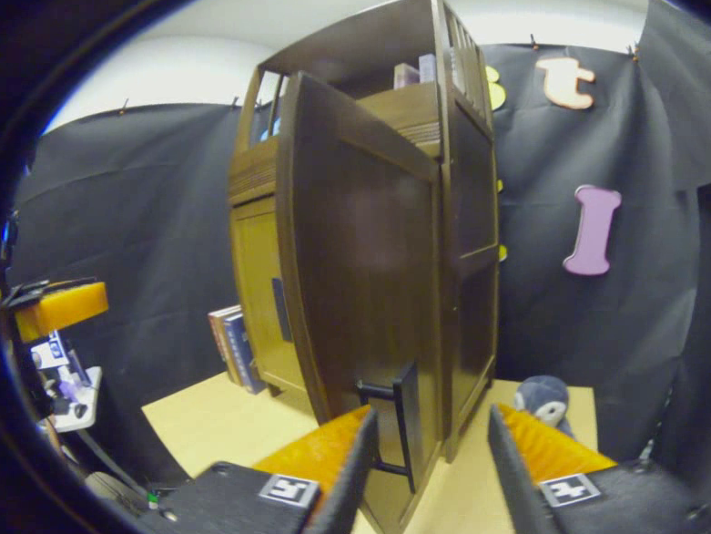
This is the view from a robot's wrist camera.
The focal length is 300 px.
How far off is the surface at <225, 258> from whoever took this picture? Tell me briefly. The depth is 1273 millimeters.
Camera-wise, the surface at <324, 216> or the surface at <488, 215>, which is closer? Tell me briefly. I'd say the surface at <324, 216>.
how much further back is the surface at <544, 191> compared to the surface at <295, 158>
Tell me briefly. The surface at <544, 191> sits 571 millimeters further back.
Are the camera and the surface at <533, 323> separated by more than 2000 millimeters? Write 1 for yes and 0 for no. 0
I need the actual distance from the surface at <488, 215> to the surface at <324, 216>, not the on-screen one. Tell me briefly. Estimated: 497 millimeters.
